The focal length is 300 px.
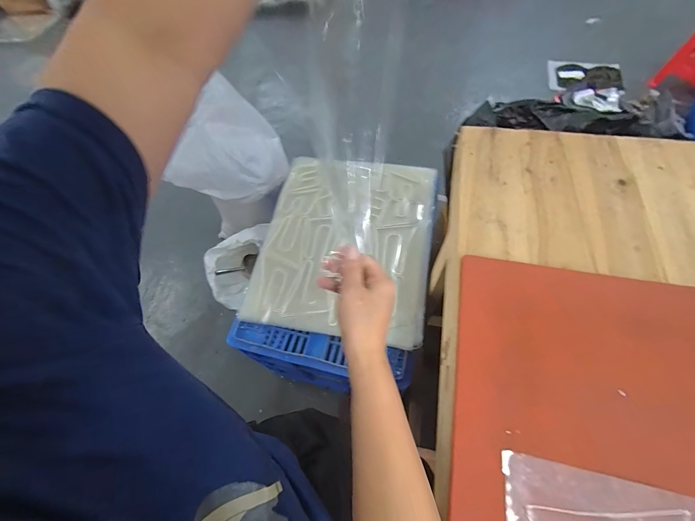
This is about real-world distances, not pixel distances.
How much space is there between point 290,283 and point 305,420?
0.373 meters

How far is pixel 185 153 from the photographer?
3.124ft

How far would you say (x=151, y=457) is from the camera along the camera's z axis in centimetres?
19.5

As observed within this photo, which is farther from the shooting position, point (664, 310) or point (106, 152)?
point (664, 310)

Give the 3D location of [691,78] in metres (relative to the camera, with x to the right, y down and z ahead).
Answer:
(1.764, -0.933, 1.560)

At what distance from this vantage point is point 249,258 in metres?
1.187

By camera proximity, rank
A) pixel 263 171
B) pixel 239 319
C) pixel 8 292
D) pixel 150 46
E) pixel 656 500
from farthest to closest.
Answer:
1. pixel 263 171
2. pixel 239 319
3. pixel 656 500
4. pixel 150 46
5. pixel 8 292

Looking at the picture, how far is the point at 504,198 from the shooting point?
56.2cm

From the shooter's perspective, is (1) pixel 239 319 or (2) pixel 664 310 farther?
(1) pixel 239 319

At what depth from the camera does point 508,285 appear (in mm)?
473

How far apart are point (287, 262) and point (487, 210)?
51.2 cm

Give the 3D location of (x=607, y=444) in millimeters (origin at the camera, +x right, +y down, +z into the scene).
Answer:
(313, 222, 367)

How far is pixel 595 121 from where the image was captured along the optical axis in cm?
92.5

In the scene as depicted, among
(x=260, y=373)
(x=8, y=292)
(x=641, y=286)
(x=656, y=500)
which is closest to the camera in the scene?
(x=8, y=292)

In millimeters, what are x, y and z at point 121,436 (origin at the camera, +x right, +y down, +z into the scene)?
(-135, 106, 183)

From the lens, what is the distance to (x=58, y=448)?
6.28 inches

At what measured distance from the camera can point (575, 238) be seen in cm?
51.4

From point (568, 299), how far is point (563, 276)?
3.4 cm

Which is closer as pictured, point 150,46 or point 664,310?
point 150,46

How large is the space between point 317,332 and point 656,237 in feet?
2.199

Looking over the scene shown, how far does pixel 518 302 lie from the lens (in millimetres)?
462

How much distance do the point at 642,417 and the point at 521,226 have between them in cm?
30.4

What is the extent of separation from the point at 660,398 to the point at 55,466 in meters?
0.586
